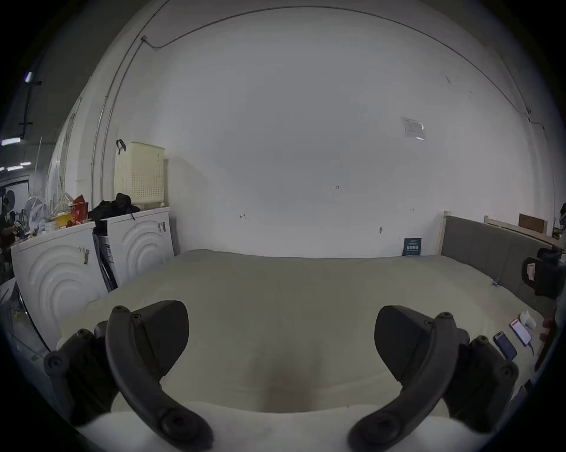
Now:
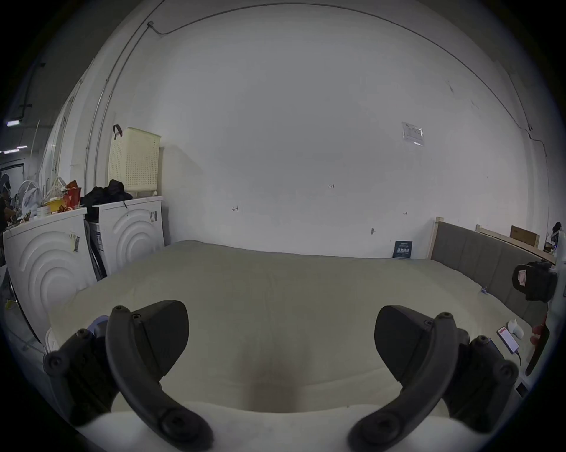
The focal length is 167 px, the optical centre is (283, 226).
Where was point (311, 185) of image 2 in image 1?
[315, 188]
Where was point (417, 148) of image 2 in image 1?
[419, 143]
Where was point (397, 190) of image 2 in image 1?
[402, 187]
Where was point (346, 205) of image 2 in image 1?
[352, 205]
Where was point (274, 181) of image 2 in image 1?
[279, 186]
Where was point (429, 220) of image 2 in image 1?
[437, 215]
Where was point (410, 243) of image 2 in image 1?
[419, 239]
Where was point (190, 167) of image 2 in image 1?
[195, 177]
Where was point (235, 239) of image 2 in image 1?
[243, 246]
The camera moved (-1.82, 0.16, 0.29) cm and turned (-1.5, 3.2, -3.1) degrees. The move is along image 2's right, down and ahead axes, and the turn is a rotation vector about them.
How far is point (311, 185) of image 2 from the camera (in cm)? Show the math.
Same point in image 1: (315, 188)
Lens distortion: small
With the camera's turn undone = (315, 188) rotated by (1.5, -3.2, 3.1) degrees = (308, 185)
Disparity in x = 308 - 311 = -3 px, too small to triangulate
Depth ~ 106.4 cm
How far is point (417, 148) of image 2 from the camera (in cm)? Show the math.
Same point in image 1: (419, 143)
Lens distortion: too large to triangulate
Depth ~ 93.2 cm
